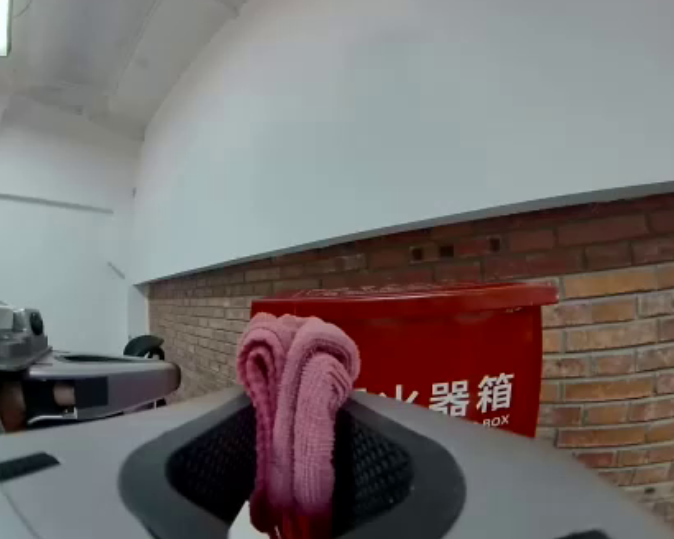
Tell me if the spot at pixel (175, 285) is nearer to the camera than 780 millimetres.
No.
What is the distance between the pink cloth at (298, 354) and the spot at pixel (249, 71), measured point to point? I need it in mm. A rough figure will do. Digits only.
1309
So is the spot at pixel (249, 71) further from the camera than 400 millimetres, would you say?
Yes.
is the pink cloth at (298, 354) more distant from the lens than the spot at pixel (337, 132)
No.
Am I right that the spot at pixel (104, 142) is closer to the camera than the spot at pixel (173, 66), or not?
No.
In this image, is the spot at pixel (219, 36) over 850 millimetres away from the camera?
Yes.
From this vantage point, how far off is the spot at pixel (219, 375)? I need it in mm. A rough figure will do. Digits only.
1166
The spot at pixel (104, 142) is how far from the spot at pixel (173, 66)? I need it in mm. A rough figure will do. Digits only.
1195
